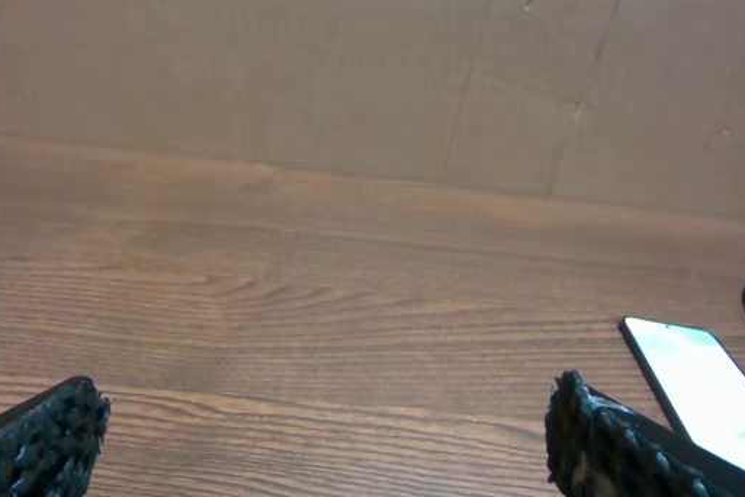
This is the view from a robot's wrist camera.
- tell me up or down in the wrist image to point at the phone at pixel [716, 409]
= down
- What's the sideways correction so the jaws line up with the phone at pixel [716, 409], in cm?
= right by 26.7
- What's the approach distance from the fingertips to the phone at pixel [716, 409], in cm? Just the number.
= 16.8
